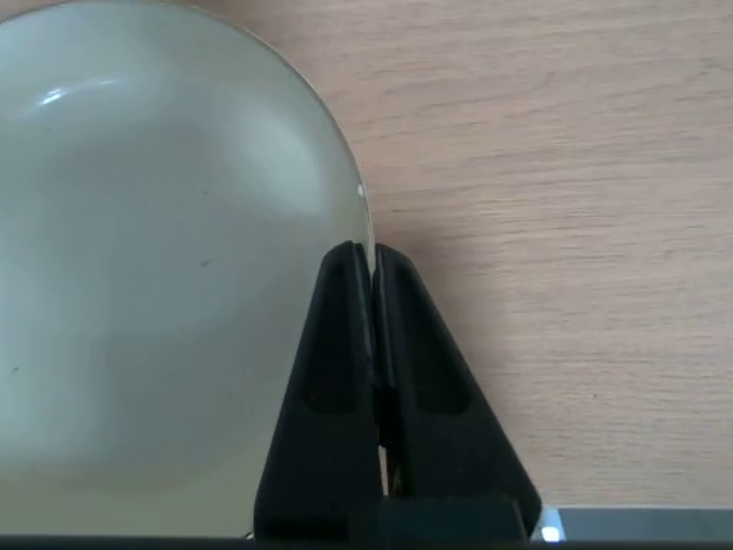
Relative to the camera, the plate @ x=87, y=291 sits at a depth of 15.1 centimeters.
The point at x=581, y=301 is at a depth of 14.3 centimeters.
Relative to the camera, the point at x=71, y=71 sits at a depth of 14.4 centimeters.
From the lens, the point at x=652, y=268 is about 14.4 centimeters away.
The camera sees the point at x=14, y=460 at a depth of 14.5 centimeters.
The point at x=174, y=191 is at a depth of 14.9 centimeters.
